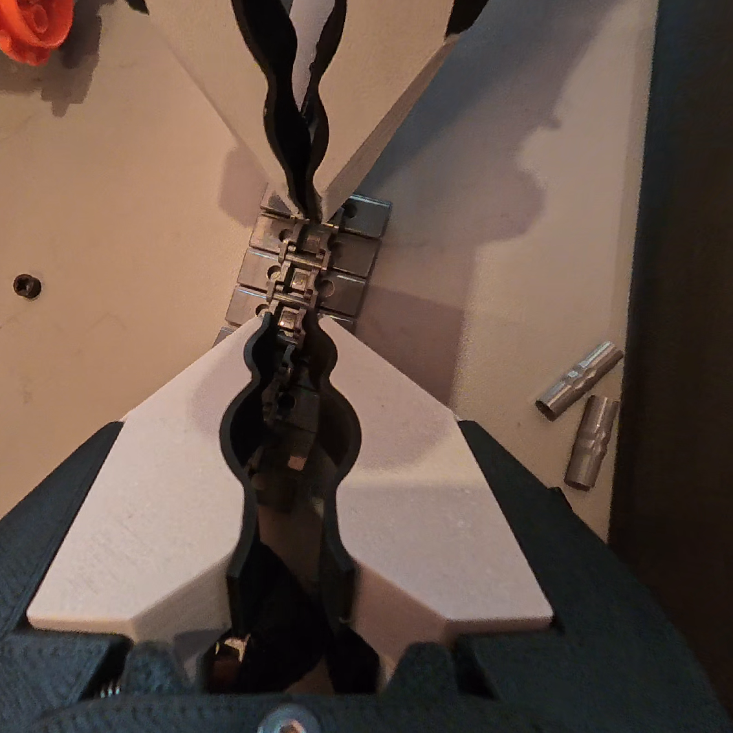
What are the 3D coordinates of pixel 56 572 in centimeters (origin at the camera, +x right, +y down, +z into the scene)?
(-4.1, 2.7, 6.3)

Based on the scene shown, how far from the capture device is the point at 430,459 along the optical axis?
3.49 inches

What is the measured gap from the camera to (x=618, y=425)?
0.153 metres

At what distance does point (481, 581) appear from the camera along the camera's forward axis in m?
0.070

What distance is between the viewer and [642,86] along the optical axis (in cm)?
16.3

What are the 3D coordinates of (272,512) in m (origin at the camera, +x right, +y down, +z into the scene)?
(-0.029, 0.044, 0.151)

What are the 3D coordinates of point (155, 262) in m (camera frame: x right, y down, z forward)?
(-0.069, -0.033, 0.160)

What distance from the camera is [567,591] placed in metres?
0.070

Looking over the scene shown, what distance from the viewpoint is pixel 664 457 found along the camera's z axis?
0.459 feet

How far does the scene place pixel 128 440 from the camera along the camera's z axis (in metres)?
0.085

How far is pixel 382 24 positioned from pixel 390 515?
83mm

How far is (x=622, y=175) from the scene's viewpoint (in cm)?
16.1

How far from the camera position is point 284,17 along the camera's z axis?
4.26 inches
